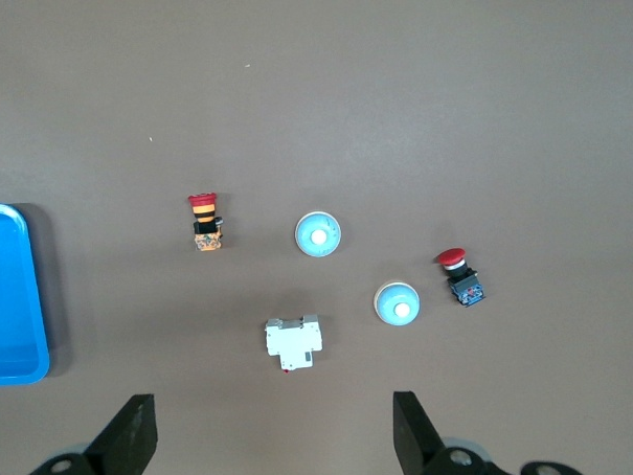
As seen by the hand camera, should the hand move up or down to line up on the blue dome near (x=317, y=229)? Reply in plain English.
Should be up.
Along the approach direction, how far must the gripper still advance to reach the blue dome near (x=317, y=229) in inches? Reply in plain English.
The blue dome near (x=317, y=229): 15.3 in.
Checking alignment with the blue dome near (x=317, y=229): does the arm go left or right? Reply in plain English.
Right, as far as I can tell.
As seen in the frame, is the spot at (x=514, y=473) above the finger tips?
No.
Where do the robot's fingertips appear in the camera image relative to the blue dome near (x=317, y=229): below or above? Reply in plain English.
The robot's fingertips appear below the blue dome near (x=317, y=229) in the camera image.
